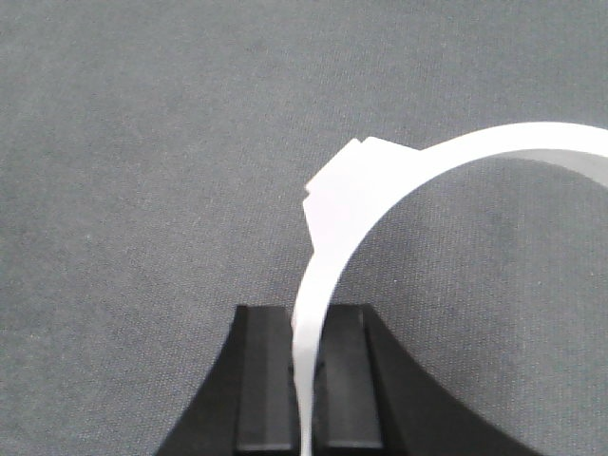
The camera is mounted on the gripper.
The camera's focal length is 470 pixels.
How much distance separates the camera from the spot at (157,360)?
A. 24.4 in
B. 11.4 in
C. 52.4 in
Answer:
B
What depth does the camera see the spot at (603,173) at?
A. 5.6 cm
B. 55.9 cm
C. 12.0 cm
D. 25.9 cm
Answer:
C
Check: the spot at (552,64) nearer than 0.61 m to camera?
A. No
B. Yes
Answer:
B
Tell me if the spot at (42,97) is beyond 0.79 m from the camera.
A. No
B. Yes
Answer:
A
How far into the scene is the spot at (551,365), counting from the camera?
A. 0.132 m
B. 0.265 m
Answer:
B
